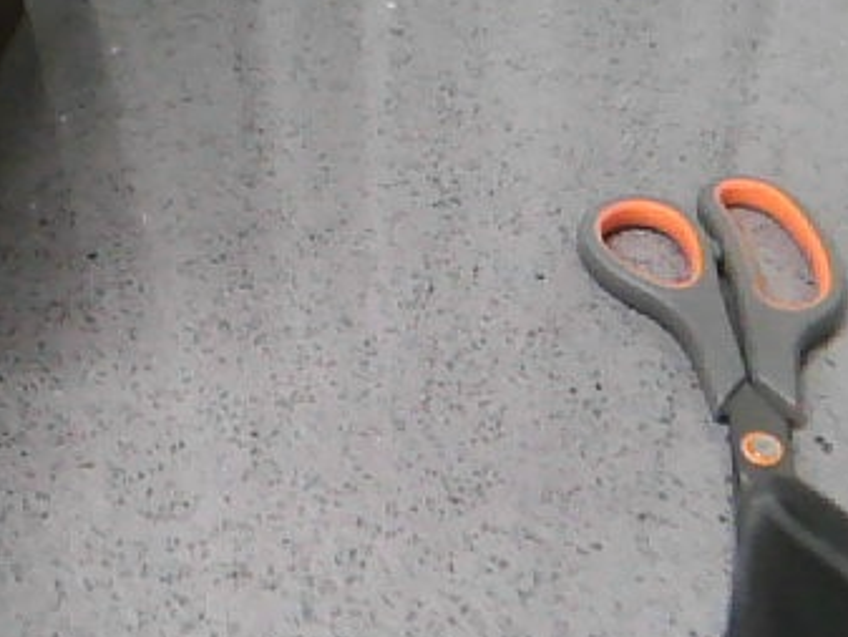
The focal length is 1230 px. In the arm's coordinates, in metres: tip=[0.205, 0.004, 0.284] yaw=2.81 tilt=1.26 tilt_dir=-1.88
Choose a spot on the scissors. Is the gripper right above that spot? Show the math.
Scissors: at (725, 300)
Going straight down, the gripper lands: below the image
Gap right in the image ≈ 0.105 m
Gap up in the image ≈ 0.207 m
Image right, in the arm's axes = (cos(yaw), sin(yaw)) = (cos(2.81), sin(2.81)) = (-0.946, 0.326)
Image up, in the arm's axes = (-sin(yaw), cos(yaw)) = (-0.326, -0.946)
Move = gap right × image right + gap up × image up = 0.105 × (-0.946, 0.326) + 0.207 × (-0.326, -0.946) = (-0.167, -0.162) m
Goal = tip + move = (0.205, 0.004) + (-0.167, -0.162) = (0.038, -0.158) m
Length of the move = √((-0.167)² + (-0.162)²) = 0.233 m
Lined up (within 0.02 m)? 0.233 ≥ 0.02, so no
